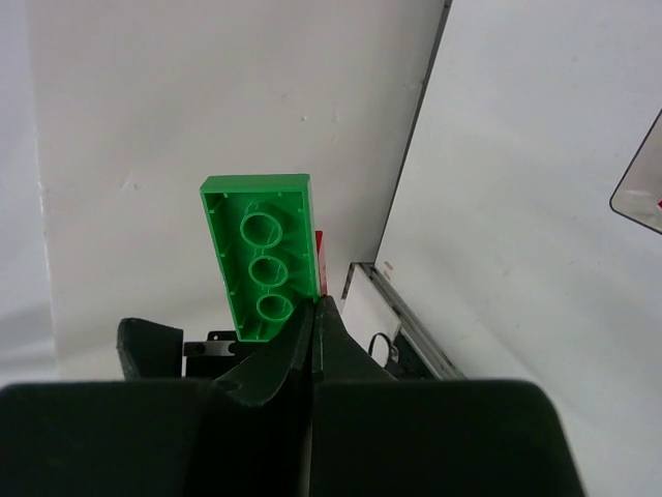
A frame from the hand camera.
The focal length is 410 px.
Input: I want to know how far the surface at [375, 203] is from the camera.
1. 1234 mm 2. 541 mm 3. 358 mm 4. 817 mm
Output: 4
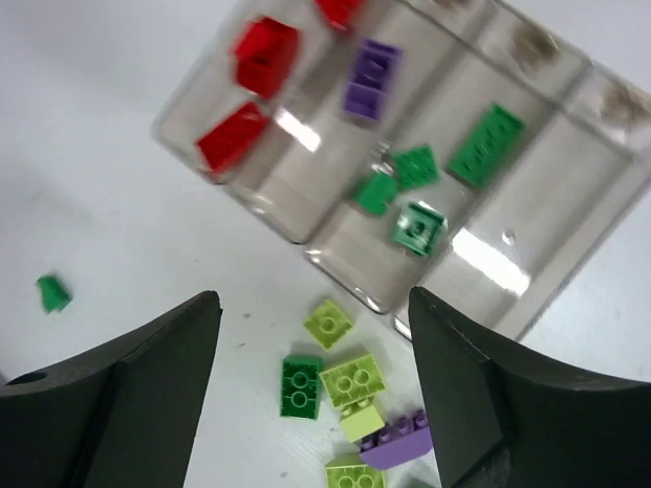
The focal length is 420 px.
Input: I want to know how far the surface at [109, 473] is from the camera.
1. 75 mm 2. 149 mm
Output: 1
